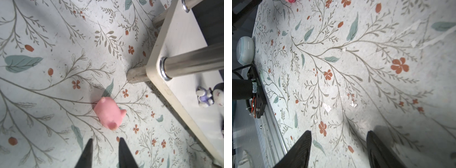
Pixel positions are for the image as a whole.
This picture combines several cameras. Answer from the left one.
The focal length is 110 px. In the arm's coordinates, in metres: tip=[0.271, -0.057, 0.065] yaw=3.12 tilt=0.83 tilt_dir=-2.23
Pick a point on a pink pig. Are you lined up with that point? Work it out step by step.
Pink pig: at (108, 114)
Where the gripper would land if lowered vertically: (81, 131)
Gap right in the image ≈ 0.028 m
Gap up in the image ≈ 0.021 m
Image right, in the arm's axes = (cos(yaw), sin(yaw)) = (cos(3.12), sin(3.12)) = (-1.000, 0.022)
Image up, in the arm's axes = (-sin(yaw), cos(yaw)) = (-0.022, -1.000)
Move = gap right * image right + gap up * image up = 0.028 * (-1.000, 0.022) + 0.021 * (-0.022, -1.000) = (-0.028, -0.020) m
Target = tip + move = (0.271, -0.057) + (-0.028, -0.020) = (0.243, -0.077) m
Distance to move = sqrt((-0.028)^2 + (-0.020)^2) = 0.034 m
Lined up (within 0.02 m)? 0.034 >= 0.02, so no
